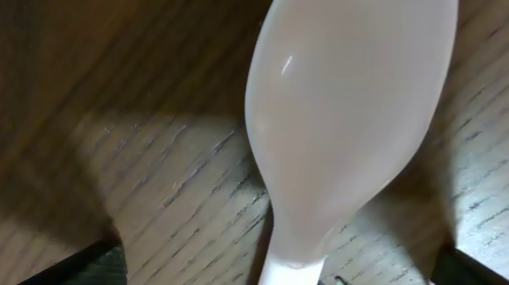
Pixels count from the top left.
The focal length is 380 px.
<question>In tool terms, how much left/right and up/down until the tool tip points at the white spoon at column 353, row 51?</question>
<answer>13 millimetres to the right; 58 millimetres up</answer>
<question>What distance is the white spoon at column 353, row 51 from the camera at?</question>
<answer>62 millimetres</answer>
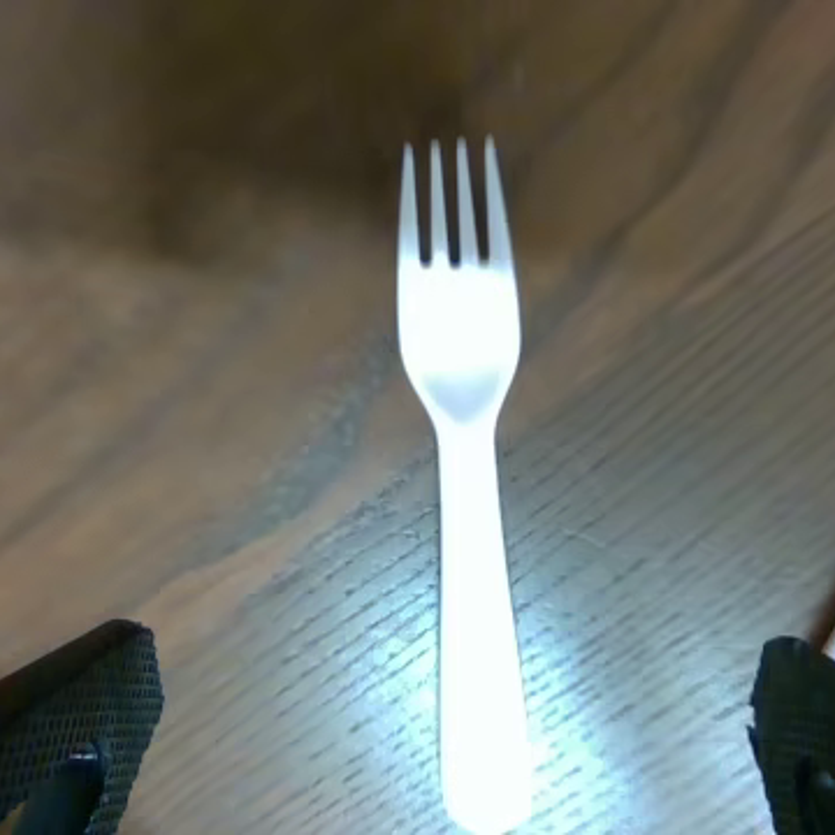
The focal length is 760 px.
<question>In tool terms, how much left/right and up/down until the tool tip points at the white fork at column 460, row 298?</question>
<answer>2 millimetres to the right; 28 millimetres up</answer>
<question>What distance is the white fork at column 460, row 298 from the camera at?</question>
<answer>156 millimetres</answer>
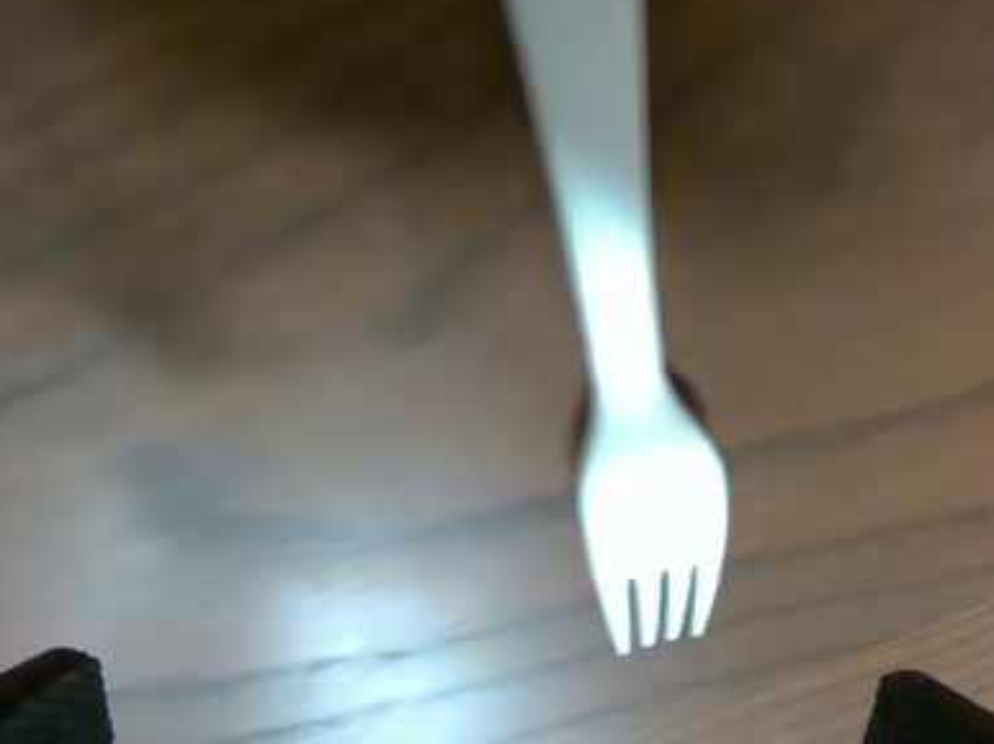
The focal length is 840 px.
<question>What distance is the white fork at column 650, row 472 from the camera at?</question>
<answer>153 millimetres</answer>
